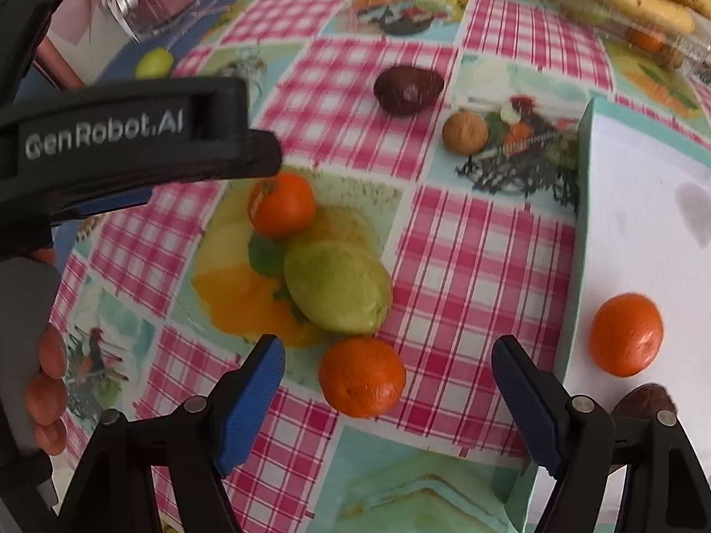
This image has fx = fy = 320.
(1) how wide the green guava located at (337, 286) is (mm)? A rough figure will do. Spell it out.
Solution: Forty-eight millimetres.
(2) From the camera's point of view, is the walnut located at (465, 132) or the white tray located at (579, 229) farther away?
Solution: The walnut.
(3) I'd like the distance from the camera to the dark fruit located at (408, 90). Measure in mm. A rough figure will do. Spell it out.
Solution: One hundred sixty-six millimetres.
